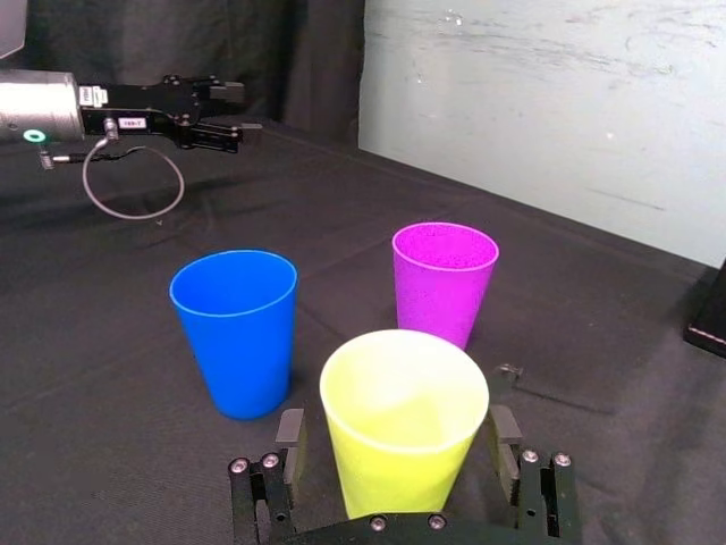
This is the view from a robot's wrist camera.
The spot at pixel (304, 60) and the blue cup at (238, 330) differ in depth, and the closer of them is the blue cup at (238, 330).
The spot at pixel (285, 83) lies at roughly 92.2 cm from the camera.
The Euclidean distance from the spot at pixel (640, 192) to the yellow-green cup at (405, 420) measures 64.8 cm.
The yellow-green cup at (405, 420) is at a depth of 20.6 cm.
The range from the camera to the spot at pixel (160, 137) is 73.1 cm.
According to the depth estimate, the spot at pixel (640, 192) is 67.7 cm from the camera.
